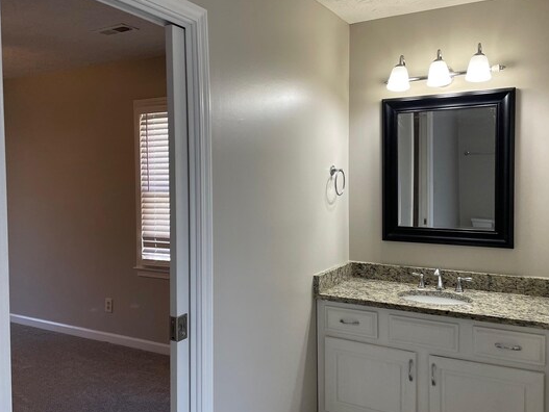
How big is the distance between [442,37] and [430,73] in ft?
0.97

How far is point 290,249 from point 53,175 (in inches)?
117

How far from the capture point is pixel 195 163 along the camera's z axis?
6.19 feet

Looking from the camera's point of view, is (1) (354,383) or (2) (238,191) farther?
(1) (354,383)

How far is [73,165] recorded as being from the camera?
14.7ft

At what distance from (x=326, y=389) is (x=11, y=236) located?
12.0 feet

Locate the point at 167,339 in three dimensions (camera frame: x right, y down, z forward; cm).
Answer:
(-89, 111, 415)

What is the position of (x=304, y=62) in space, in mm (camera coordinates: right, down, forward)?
(165, -784, 2709)

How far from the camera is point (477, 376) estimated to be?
8.27 feet

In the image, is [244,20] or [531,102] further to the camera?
[531,102]

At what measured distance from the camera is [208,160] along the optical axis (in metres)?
1.93

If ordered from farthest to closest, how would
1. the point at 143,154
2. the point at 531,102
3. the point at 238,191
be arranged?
the point at 143,154 > the point at 531,102 > the point at 238,191

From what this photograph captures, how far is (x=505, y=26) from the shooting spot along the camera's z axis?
2832 millimetres

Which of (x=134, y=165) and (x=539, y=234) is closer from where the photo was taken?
(x=539, y=234)

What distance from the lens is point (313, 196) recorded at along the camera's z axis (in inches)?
113

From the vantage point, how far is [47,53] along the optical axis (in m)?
3.84

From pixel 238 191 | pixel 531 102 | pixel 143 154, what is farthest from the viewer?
pixel 143 154

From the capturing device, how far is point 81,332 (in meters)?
4.54

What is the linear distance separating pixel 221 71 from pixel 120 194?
2554mm

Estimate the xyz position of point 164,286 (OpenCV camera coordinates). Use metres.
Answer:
(-0.91, 0.66, 4.11)

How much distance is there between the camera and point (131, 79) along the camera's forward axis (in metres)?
4.14

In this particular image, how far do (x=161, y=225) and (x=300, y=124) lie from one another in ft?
6.07

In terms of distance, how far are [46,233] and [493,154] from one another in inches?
154
